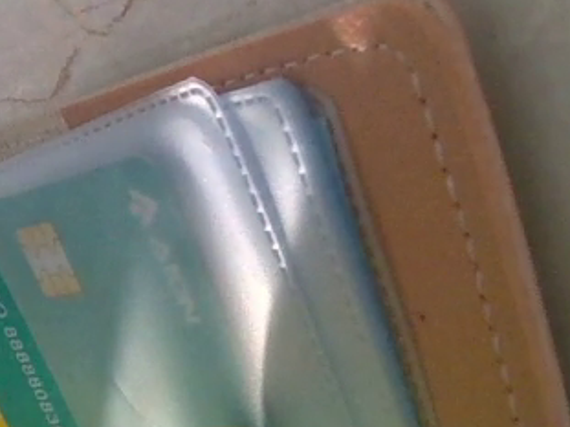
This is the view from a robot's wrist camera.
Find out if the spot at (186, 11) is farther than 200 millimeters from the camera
no
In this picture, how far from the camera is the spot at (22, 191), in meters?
Close to 0.097 meters.
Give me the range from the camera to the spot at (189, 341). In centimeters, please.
Estimated at 9.0 centimeters.
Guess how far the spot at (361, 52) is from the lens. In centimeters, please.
6.2 centimeters.
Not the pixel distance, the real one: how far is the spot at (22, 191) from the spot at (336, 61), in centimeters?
They're about 5.3 centimeters apart.
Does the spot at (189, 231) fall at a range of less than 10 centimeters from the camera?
yes
